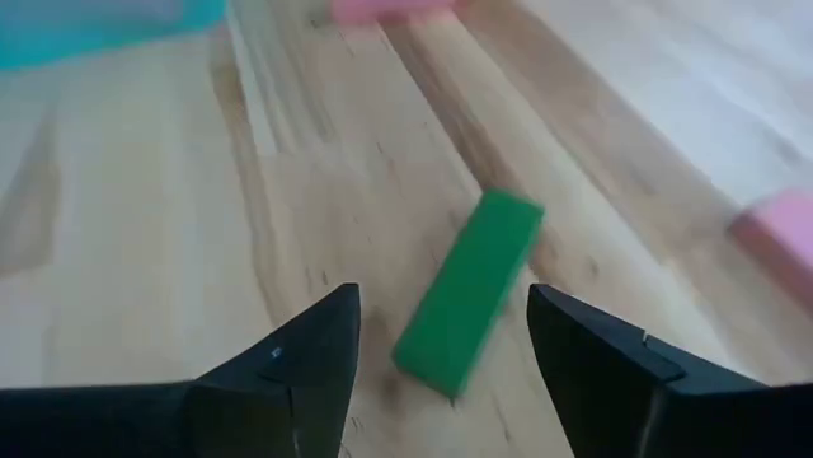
If the pink block at (771, 230) were pushed to the right in the image, would it end up nearer the photo's centre?
no

To start with the leftmost of the two items in the image, which should the arm pick up, the green block at (438, 345) or the pink block at (771, 230)?
the green block

Which has less clearance from the photo's bottom edge, the green block at (438, 345) or the pink block at (771, 230)?
the green block

